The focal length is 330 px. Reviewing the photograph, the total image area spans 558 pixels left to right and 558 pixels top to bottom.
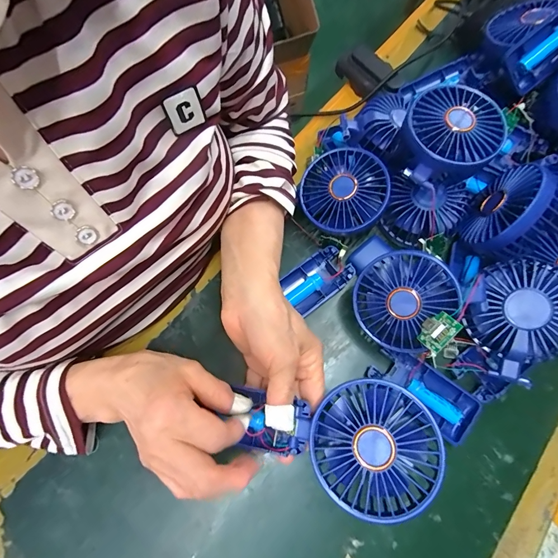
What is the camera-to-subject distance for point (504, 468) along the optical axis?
0.28 m

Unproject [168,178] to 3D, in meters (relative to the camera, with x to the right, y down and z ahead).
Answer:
(-0.073, -0.067, 0.220)

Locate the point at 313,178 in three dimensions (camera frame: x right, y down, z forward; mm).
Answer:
(35, -101, 334)

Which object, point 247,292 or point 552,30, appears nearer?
point 247,292

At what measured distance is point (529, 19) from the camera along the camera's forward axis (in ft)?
1.11

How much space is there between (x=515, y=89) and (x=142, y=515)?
515 mm

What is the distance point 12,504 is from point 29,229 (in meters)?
0.25

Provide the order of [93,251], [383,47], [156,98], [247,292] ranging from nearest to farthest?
[156,98] < [93,251] < [247,292] < [383,47]

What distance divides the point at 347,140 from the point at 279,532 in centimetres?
37.1

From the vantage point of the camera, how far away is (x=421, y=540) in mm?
268

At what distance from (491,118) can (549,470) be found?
0.31 m

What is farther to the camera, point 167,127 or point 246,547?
point 246,547

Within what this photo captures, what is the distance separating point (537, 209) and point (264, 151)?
238mm

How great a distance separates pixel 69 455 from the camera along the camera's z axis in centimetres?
28.6

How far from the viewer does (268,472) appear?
0.29 metres

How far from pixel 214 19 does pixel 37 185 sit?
0.13 m

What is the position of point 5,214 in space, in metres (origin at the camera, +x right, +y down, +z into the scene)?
(-0.145, -0.034, 0.176)

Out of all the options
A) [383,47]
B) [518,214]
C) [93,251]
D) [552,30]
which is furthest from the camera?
[383,47]

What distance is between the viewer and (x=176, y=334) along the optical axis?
0.32m

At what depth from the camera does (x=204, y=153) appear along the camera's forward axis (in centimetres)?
22.2

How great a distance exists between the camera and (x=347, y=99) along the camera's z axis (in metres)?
0.44

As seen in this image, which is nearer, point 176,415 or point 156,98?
point 156,98

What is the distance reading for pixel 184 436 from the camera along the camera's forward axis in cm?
21.6
